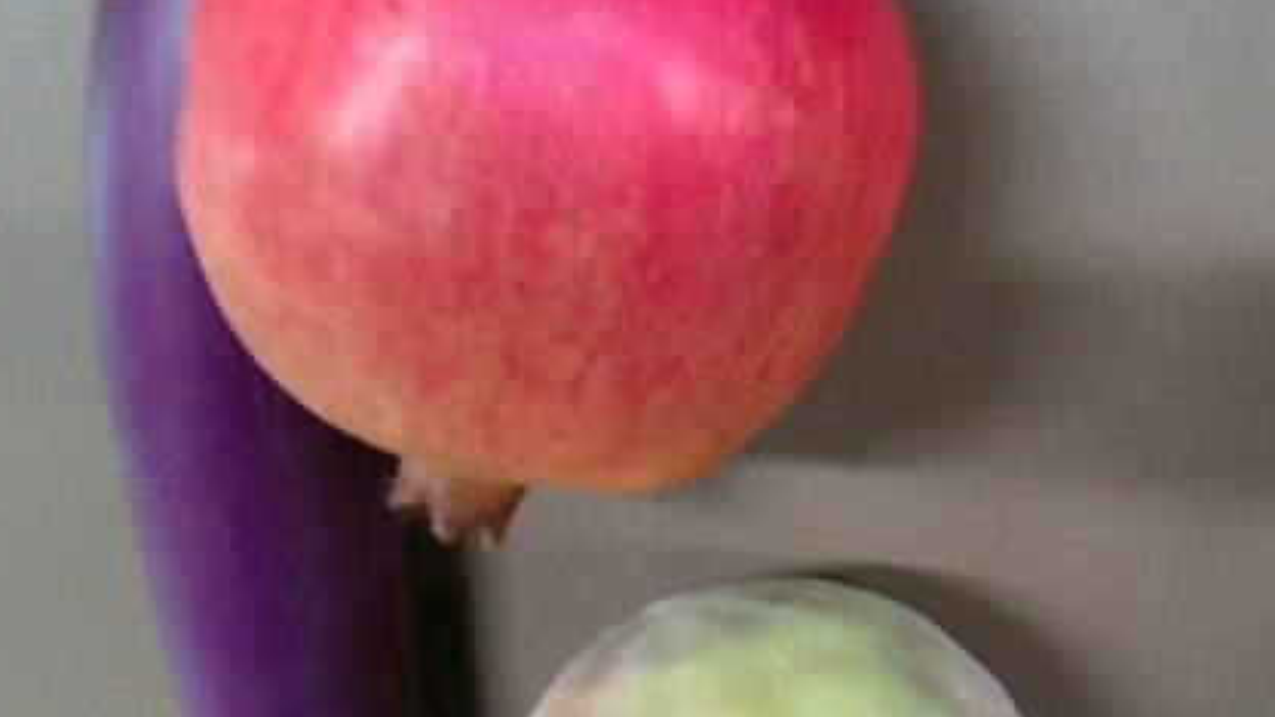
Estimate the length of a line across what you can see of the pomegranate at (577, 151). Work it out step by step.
True size ≈ 7.1 cm
Opposite edges: (179, 151), (911, 151)
Size in pixels = 911 − 179 = 732 px
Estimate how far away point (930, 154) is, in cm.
15.7
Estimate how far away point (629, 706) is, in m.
0.14
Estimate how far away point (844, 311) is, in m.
0.13
